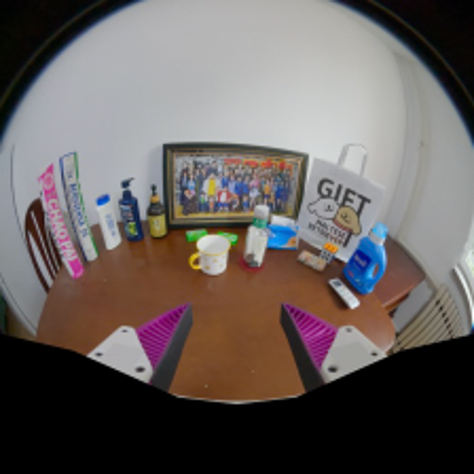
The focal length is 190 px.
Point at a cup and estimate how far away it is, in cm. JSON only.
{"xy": [212, 254], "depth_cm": 49.5}
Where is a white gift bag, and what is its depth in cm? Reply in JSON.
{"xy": [341, 206], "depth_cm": 59.8}
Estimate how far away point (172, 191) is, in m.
0.666
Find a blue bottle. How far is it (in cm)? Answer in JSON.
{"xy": [358, 269], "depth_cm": 52.2}
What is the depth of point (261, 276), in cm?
56.5
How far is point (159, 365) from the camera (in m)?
0.066
